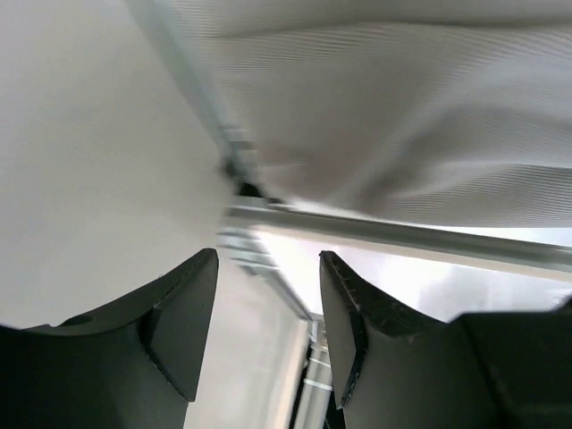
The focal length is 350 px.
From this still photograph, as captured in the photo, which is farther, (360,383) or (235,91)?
(235,91)

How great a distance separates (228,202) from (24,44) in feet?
0.528

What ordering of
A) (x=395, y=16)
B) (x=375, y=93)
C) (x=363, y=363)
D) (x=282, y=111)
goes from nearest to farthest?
(x=363, y=363) < (x=395, y=16) < (x=375, y=93) < (x=282, y=111)

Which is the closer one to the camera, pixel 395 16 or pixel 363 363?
pixel 363 363

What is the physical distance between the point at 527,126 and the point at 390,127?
0.042m

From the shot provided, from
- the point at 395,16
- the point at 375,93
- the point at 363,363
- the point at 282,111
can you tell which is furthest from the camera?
the point at 282,111

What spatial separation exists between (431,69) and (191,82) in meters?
0.141

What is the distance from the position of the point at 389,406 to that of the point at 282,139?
11.5 centimetres

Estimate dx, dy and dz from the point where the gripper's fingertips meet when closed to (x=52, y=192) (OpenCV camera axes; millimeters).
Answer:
(-94, -28, 2)

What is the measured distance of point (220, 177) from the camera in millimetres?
256

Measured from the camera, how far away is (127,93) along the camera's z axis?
6.82 inches

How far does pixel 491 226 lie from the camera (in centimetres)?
16.5

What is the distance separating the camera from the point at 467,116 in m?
0.113

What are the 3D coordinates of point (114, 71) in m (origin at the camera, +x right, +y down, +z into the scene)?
(-0.078, -0.069, 0.164)

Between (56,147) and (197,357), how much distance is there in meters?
0.107

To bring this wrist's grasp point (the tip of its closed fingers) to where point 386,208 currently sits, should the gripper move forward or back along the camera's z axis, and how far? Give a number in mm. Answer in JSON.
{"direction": "forward", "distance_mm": 30}

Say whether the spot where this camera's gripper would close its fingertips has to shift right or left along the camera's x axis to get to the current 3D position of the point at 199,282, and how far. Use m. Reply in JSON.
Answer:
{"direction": "left", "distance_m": 0.022}

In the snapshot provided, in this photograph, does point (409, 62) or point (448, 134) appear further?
point (448, 134)

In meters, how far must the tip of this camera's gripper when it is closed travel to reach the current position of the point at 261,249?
0.128

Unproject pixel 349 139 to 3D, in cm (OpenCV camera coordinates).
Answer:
(2.8, -3.1, 14.0)

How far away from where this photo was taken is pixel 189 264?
12.2 centimetres

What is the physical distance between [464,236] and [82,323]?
0.608ft

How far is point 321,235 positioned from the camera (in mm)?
227

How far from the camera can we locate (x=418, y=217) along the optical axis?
177 mm

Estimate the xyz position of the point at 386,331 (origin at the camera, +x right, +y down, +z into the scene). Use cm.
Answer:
(1.9, 2.1, 6.3)

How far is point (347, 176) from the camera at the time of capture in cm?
16.3

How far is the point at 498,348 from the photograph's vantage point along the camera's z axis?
0.105 ft
